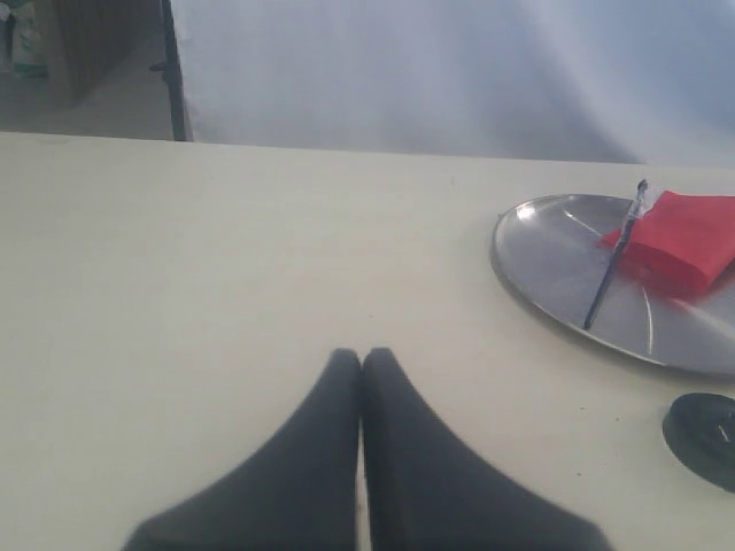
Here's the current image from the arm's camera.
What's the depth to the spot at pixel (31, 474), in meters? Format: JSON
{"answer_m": 0.297}

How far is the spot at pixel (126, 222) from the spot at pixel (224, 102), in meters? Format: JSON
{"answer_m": 0.320}

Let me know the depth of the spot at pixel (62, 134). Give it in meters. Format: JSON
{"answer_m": 0.660}

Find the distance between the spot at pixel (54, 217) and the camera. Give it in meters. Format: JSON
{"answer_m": 0.506}

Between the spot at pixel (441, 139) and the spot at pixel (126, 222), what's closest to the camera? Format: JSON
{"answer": "spot at pixel (126, 222)"}

